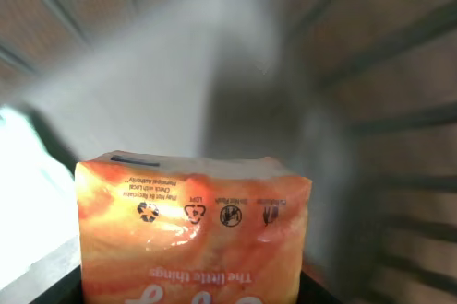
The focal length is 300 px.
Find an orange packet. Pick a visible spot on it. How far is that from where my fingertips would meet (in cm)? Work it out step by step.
Where the fingertips would meet: at (182, 272), depth: about 9.5 cm
Orange packet: at (194, 221), depth: about 6.4 cm
Ahead = object depth - fingertip depth = 6.4 - 9.5 = -3.1 cm
Right of the fingertips: about 0.3 cm
Down from the fingertips: about -2.2 cm
Distance = sqrt(ahead^2 + right^2 + down^2) = sqrt((-3.1)^2 + 0.3^2 + (-2.2)^2) = 3.8 cm
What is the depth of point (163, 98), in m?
0.174
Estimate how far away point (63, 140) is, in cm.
17.5
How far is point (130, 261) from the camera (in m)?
0.066
